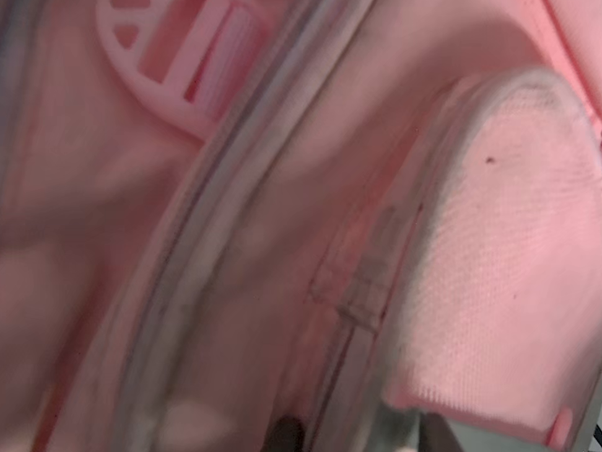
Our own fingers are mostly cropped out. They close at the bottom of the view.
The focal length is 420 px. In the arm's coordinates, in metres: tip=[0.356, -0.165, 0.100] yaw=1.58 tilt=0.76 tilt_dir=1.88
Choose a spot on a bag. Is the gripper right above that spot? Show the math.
Bag: at (303, 164)
Where the gripper would land: (351, 447)
Gap right in the picture ≈ -0.001 m
Gap up in the picture ≈ 0.058 m
Picture right, in the arm's axes = (cos(yaw), sin(yaw)) = (cos(1.58), sin(1.58)) = (-0.009, 1.000)
Picture up, in the arm's axes = (-sin(yaw), cos(yaw)) = (-1.000, -0.009)
Move = gap right * picture right + gap up * picture up = -0.001 * (-0.009, 1.000) + 0.058 * (-1.000, -0.009) = (-0.058, -0.002) m
Target = tip + move = (0.356, -0.165) + (-0.058, -0.002) = (0.298, -0.167) m
Distance to move = sqrt((-0.058)^2 + (-0.002)^2) = 0.058 m
Lined up (within 0.02 m)? 0.058 >= 0.02, so no
